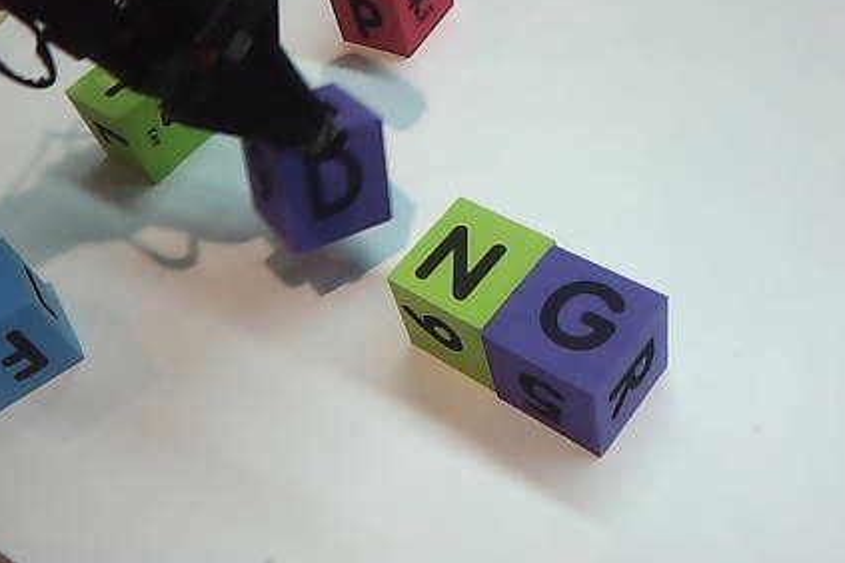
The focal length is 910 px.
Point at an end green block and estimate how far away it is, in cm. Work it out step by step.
Position in the image: (474, 258)
Edges: (431, 352), (495, 212)
Apparent span = √((495 − 431)² + (352 − 212)²) = 154 px
Physical span ≈ 6.7 cm
Depth = focal length × physical span / apparent span = 910 × 6.7 / 154 = 39.6 cm
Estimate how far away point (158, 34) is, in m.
0.33
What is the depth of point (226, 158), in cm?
51.8
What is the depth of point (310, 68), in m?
0.55
